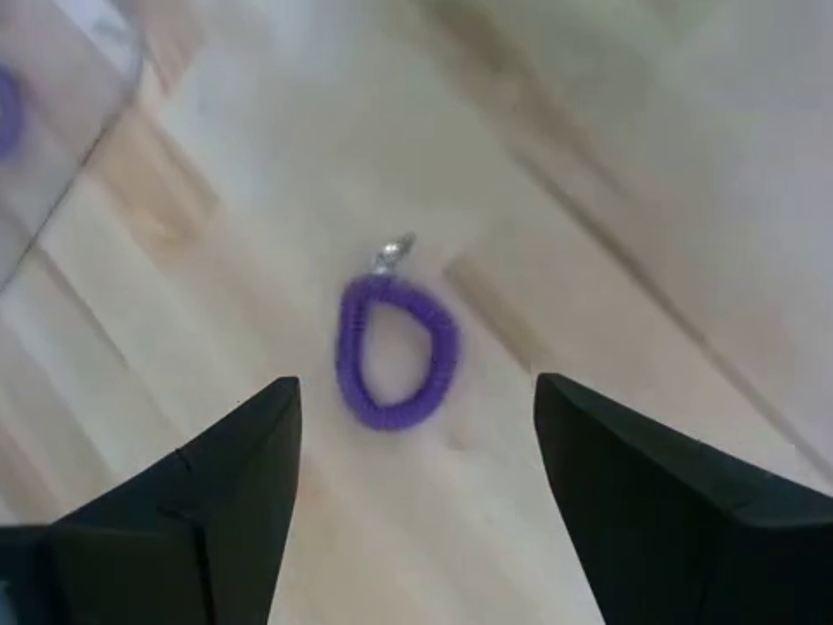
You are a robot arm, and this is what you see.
Prompt: How far from the camera would you say the purple spring keychain @ 375,287 is? (Unit: cm)
Response: Approx. 19.8 centimeters

Prompt: What gripper opening do I need for the purple spring keychain @ 375,287? (Unit: cm)
Response: Approx. 4.5 centimeters

